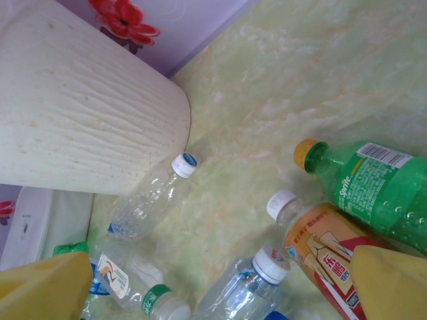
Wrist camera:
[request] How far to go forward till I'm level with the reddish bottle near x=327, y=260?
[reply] 67 millimetres
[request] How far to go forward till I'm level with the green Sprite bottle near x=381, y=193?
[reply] 77 millimetres
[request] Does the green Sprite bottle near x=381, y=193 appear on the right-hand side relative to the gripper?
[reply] Yes
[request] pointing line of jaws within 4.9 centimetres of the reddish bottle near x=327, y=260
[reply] No
